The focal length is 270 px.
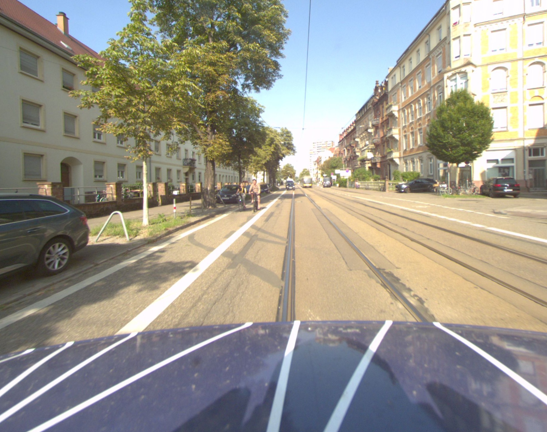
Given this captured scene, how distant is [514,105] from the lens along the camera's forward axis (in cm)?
2270

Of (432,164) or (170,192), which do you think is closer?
(170,192)

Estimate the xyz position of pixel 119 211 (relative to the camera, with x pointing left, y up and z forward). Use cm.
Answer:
(778, 32, 1482)

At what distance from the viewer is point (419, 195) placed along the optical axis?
25.3 meters

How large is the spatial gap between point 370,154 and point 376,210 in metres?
43.8

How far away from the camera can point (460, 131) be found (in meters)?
21.2

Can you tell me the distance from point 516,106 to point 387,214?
22.8m

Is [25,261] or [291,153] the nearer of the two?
[25,261]

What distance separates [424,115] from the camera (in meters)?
31.9

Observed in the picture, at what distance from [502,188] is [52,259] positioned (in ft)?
84.1

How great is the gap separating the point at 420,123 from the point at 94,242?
123 feet

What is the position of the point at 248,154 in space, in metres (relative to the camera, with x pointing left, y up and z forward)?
(2.24, 5.89, 25.54)

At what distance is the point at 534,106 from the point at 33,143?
39173 millimetres

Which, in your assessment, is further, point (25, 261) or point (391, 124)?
point (391, 124)

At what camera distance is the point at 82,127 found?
20162 millimetres

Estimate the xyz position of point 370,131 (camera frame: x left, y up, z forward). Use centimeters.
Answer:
(-2082, 1782, 5401)

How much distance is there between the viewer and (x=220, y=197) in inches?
812

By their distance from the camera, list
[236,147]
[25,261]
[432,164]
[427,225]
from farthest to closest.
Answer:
[432,164]
[236,147]
[427,225]
[25,261]

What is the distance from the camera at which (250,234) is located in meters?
8.85

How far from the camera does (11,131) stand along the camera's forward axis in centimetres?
1551

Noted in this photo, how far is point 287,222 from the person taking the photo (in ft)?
36.9

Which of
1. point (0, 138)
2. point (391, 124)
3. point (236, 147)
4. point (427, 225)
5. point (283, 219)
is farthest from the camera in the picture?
point (391, 124)

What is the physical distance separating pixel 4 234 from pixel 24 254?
0.44m
